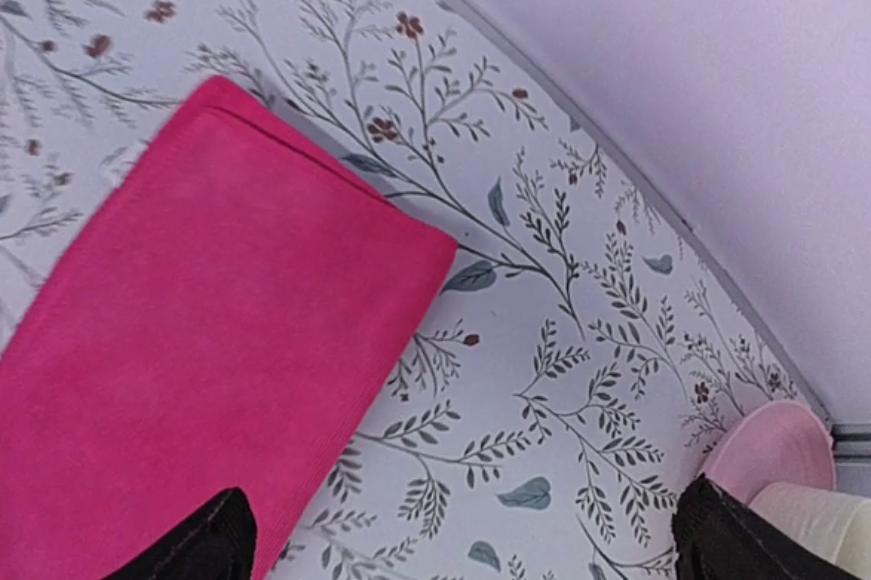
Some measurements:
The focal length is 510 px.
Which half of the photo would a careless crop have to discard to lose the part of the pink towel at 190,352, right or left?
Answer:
left
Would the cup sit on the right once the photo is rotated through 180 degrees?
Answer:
no
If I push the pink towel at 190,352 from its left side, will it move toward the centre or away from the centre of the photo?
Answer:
toward the centre
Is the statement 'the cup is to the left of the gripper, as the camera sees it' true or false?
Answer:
false
